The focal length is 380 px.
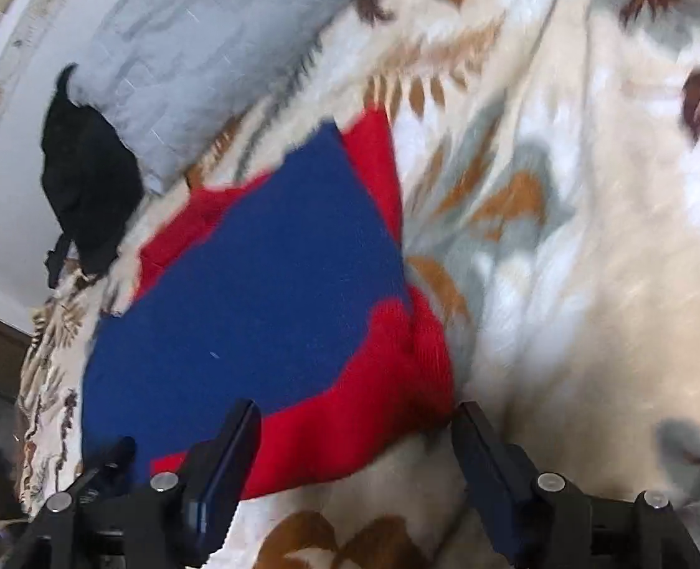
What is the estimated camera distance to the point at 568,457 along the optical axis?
3.80 inches

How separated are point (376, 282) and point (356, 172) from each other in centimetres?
8.9

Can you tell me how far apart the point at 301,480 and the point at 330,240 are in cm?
12.7

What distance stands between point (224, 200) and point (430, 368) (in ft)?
0.871

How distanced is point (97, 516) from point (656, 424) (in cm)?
15.0

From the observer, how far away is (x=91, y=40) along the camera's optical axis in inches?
17.85

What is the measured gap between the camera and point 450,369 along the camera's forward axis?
0.139 metres

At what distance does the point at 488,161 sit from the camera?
0.174 metres

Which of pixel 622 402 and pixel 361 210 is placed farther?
pixel 361 210

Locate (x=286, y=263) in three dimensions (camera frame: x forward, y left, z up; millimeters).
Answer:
(231, 39, 13)

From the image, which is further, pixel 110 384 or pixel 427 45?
pixel 110 384

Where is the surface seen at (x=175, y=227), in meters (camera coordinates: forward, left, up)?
(0.370, 0.183, 0.061)

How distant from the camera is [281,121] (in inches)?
15.73

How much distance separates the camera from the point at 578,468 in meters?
0.093

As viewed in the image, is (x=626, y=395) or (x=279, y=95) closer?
(x=626, y=395)

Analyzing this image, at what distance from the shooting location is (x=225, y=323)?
0.796 feet

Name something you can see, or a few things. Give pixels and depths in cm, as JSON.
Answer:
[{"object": "sweater", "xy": [251, 294], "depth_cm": 23.8}, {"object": "blanket", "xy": [624, 238], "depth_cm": 10.7}]

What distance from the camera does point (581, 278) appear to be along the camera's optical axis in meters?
0.116
